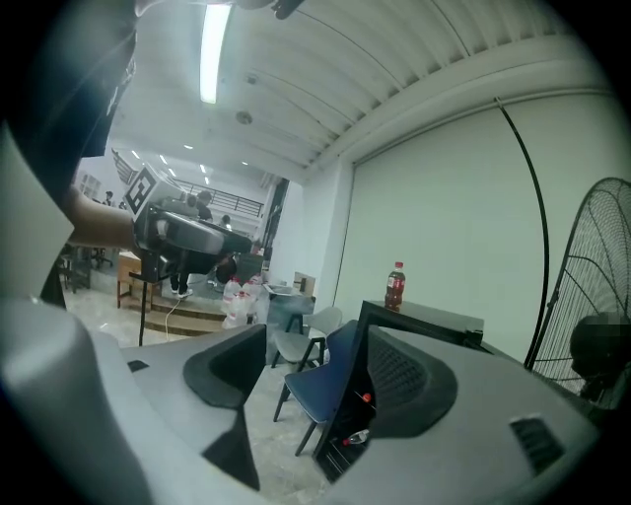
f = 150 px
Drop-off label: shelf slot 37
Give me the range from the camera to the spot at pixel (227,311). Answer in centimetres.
175.9

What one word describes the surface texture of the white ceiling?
Ribbed

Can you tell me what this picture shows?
A wide-angle view of an indoor workspace with gripper jaws in the foreground, chairs, a drink bottle on a cabinet, a large fan on the right, and people in the background.

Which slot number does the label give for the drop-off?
Slot 37

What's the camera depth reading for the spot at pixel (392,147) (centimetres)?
128.5

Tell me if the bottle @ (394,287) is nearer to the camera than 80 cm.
Yes

